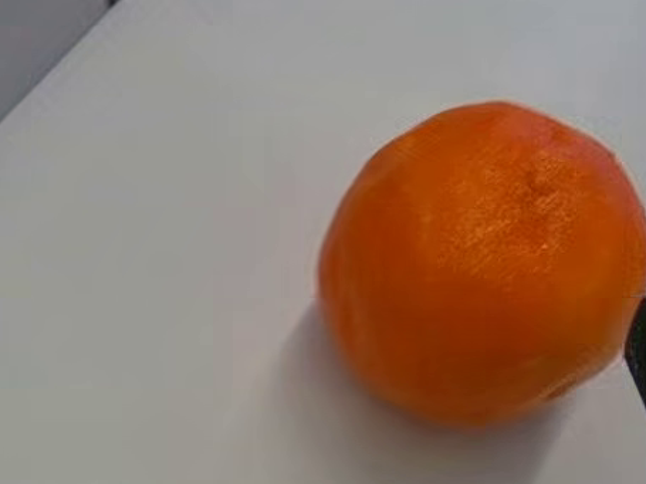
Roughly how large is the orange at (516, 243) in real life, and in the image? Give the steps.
Real span ≈ 7.6 cm
Edges: (337, 351), (628, 177)
Apparent span = √((628 − 337)² + (351 − 177)²) = 339 px
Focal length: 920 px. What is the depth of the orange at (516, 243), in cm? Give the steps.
Depth = focal length × real span ÷ apparent span = 920 × 7.6 ÷ 339 = 20.6 cm
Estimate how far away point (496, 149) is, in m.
0.20
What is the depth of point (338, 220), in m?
0.22
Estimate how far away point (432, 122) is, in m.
0.21
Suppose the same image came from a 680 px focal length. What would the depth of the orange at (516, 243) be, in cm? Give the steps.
Depth = focal length × real span ÷ apparent span = 680 × 7.6 ÷ 339 = 15.2 cm
